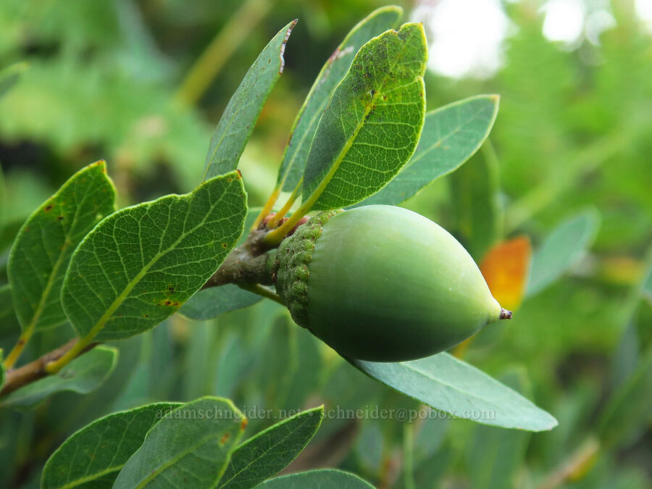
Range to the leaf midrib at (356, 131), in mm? 101 millimeters
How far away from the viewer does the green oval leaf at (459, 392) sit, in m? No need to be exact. 0.11 meters
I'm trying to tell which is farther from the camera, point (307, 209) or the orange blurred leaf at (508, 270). the orange blurred leaf at (508, 270)
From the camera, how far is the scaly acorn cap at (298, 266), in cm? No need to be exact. 10 centimeters
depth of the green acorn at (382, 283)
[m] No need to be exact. 0.10 meters
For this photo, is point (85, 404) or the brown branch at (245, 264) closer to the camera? the brown branch at (245, 264)
